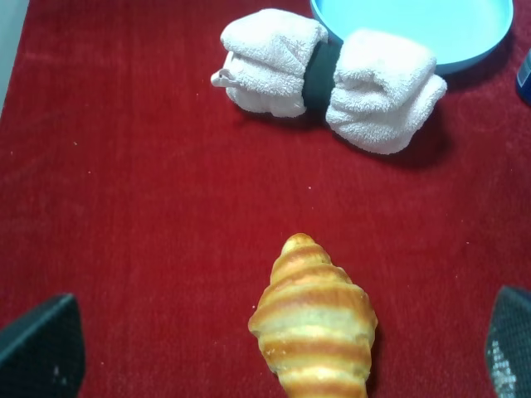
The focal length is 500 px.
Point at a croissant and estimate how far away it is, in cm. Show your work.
Pixel: (314, 323)
Endpoints: (257, 310), (376, 327)
Size in the image = sqrt((376 - 257)^2 + (327 - 310)^2) = 120 px
Actual size: about 8.2 cm
Depth = focal length * actual size / size in the image = 500 * 8.2 / 120 = 34.2 cm
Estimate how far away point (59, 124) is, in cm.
46.9
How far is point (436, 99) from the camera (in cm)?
41.0
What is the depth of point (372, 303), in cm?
38.4
